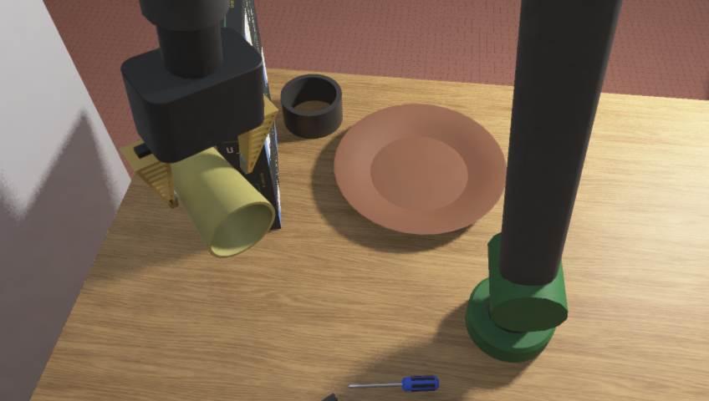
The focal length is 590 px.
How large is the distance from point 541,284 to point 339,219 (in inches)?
12.15

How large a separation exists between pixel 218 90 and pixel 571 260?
519 mm

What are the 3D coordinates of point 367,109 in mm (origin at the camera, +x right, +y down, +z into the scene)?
(20, -143, 930)

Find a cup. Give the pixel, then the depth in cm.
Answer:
(217,200), 51.0 cm

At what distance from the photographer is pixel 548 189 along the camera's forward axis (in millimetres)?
460

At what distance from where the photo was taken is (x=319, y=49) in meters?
2.298

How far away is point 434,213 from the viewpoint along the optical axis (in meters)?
0.796

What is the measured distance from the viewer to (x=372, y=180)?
83.5 centimetres

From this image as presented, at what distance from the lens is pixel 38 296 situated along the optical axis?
102.1cm

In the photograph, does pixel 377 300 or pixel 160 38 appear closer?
pixel 160 38

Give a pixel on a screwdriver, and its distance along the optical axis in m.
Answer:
(407, 383), 0.646 m

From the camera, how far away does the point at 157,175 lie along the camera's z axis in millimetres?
484

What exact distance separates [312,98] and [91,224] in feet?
1.795

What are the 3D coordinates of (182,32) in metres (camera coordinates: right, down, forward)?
(-0.114, -0.111, 0.393)

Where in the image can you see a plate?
[420,169]

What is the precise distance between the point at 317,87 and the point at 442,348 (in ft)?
1.471

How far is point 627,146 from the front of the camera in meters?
0.873

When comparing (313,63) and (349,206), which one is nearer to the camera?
(349,206)

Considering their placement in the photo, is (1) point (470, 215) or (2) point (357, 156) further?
(2) point (357, 156)

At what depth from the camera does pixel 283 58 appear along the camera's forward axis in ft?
7.449
